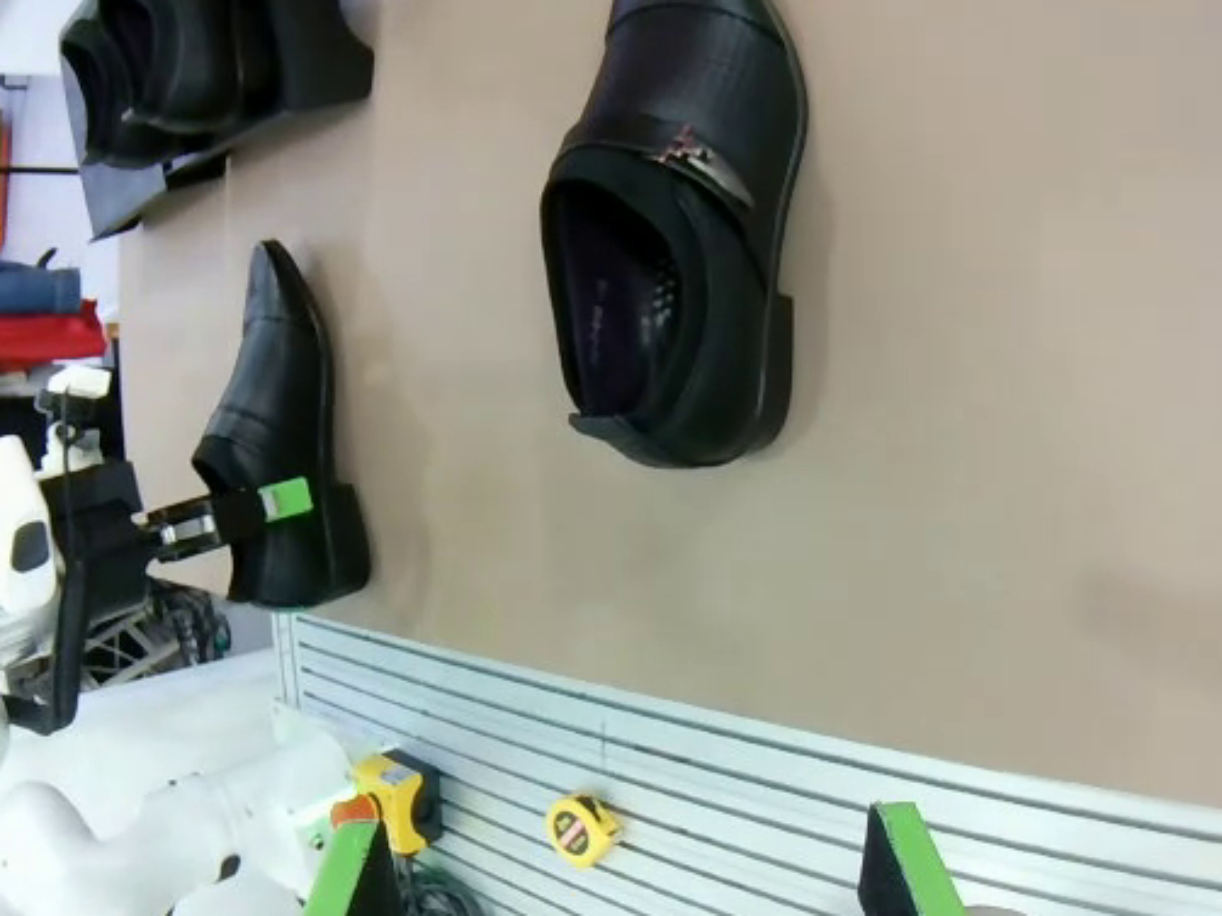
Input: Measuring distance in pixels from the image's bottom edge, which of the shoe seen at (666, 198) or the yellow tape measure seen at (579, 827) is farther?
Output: the shoe
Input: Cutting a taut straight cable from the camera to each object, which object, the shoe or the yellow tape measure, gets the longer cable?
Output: the yellow tape measure
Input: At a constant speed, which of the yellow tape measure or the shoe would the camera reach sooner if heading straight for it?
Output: the shoe
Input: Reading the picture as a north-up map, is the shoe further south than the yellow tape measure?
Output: no
